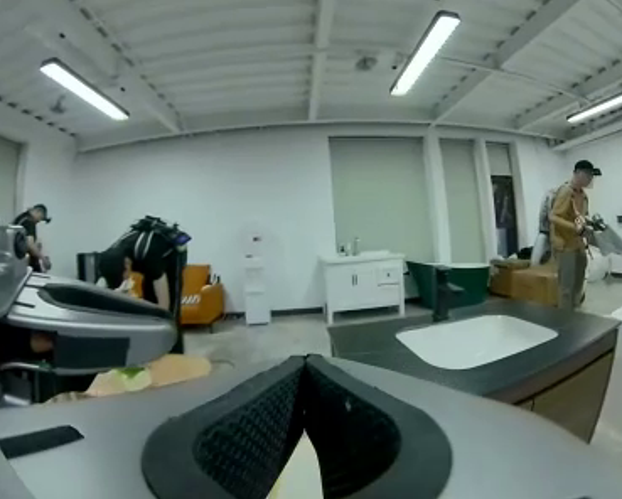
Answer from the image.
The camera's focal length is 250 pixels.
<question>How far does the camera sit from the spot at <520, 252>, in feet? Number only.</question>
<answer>10.5</answer>
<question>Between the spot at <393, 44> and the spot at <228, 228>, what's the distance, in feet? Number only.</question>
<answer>9.3</answer>
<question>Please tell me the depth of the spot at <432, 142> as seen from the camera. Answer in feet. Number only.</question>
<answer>11.2</answer>
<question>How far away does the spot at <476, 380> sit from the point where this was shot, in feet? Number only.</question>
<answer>1.4</answer>
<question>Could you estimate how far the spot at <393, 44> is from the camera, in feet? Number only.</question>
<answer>6.3</answer>
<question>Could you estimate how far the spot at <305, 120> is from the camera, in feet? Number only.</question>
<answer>10.2</answer>
